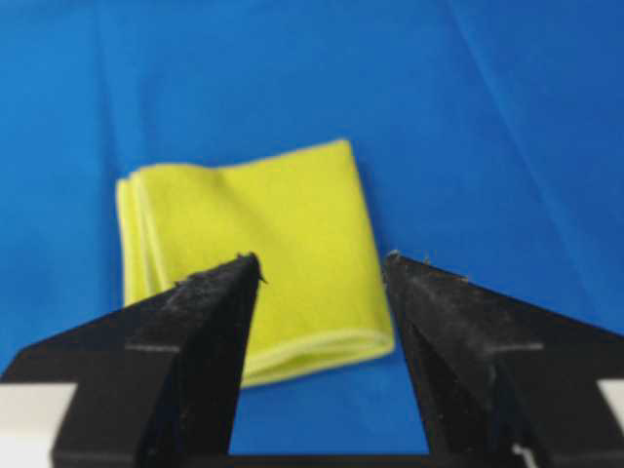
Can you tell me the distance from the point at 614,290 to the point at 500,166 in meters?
0.11

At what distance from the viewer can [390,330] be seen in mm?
359

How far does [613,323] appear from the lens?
38.4 cm

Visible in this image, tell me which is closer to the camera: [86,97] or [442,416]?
[442,416]

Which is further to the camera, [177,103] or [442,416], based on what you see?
[177,103]

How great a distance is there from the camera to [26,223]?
1.334ft

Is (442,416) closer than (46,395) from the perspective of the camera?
No

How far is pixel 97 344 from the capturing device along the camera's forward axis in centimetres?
8.8

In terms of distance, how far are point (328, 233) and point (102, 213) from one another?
151mm

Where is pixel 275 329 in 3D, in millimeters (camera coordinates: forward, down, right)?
(359, 49, -18)

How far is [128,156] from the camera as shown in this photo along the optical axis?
1.440 feet

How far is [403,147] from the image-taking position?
439mm

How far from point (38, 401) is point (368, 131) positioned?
389 millimetres

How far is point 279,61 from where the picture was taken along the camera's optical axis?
1.544 feet

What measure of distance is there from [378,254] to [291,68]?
16.3 centimetres

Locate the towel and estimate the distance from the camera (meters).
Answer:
(258, 245), 0.387 meters

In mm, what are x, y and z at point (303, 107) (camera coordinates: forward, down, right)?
(451, -96, -3)

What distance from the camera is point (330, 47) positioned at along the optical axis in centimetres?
47.9
